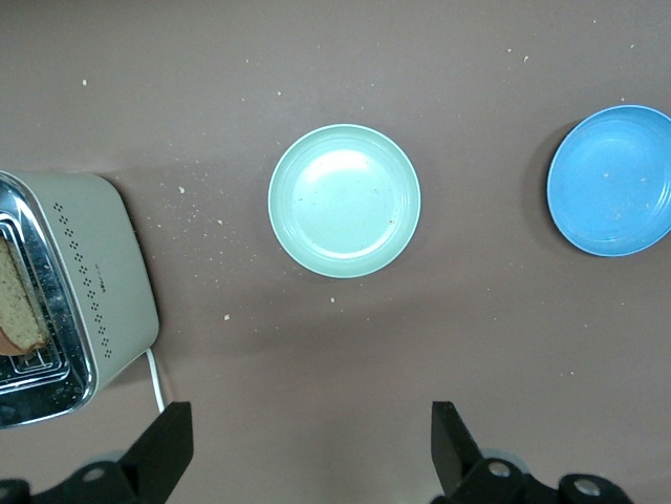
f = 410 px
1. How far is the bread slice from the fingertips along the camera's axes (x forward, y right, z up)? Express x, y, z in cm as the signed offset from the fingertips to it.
(19.9, -27.5, -0.7)
